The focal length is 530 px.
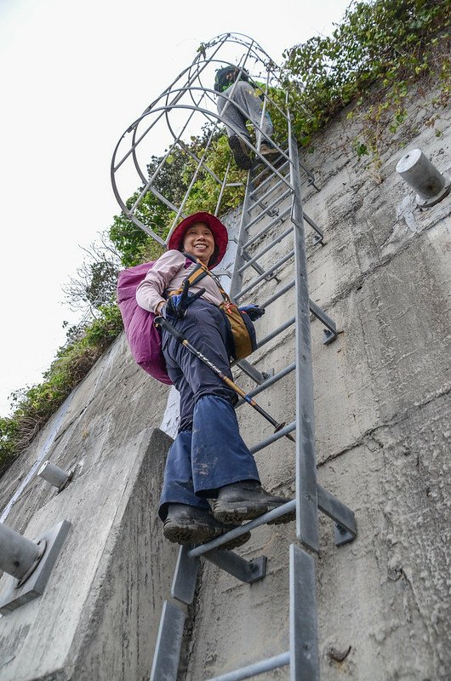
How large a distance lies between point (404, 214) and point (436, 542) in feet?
5.87

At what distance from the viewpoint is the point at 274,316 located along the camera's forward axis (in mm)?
3344

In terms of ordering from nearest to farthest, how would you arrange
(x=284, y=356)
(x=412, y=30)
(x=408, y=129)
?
1. (x=284, y=356)
2. (x=408, y=129)
3. (x=412, y=30)

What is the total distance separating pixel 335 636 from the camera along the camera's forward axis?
5.34 feet

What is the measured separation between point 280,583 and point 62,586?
0.91 metres

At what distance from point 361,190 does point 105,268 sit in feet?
22.8

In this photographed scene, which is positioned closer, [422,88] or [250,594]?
[250,594]

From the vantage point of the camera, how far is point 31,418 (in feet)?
25.4

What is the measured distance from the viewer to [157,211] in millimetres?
7781

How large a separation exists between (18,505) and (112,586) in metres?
3.73

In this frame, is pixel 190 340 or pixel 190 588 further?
pixel 190 340

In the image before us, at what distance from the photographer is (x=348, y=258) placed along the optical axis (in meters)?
2.98

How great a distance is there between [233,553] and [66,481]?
216 centimetres

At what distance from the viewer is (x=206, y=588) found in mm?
2314

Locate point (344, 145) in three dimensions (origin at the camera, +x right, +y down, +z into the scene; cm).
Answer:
(93, -153, 417)

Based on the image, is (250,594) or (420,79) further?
(420,79)

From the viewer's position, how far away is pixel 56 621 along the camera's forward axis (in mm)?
2045

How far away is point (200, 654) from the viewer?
2076mm

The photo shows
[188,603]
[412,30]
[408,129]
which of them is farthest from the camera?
[412,30]

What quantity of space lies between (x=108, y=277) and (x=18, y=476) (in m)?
4.14

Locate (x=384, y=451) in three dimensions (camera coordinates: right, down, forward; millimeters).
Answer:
(583, 408, 1948)

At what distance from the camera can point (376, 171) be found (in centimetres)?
339

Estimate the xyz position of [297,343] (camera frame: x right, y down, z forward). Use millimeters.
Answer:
(292, 12, 2156)
